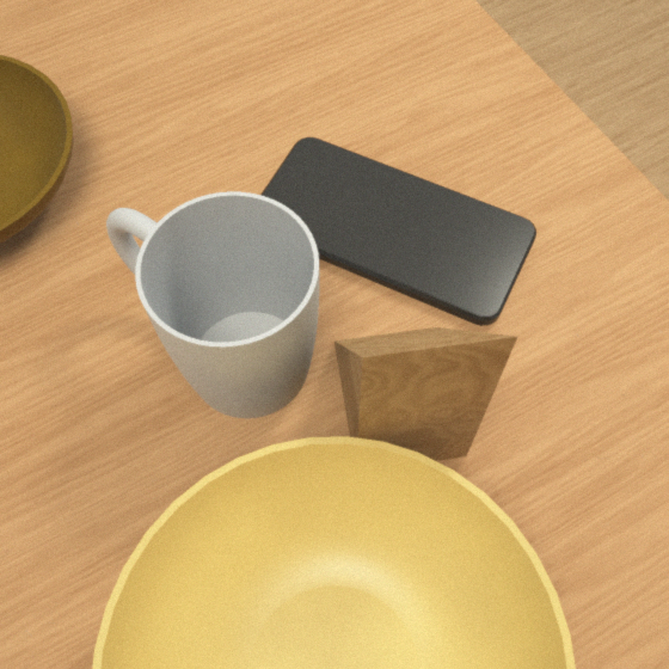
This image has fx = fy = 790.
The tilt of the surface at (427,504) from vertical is 34°.
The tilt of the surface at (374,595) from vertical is 87°.
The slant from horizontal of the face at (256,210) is 89°.
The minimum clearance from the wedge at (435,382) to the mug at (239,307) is 1.1 cm.
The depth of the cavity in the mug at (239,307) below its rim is 8.5 cm.
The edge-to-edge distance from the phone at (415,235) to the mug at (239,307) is 3.8 cm.
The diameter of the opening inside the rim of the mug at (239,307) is 6.7 cm.
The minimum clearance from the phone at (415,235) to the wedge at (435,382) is 0.9 cm.
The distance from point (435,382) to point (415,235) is 14.5 cm.
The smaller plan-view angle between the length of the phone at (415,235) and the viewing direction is 63°.
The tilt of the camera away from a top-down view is 28°.
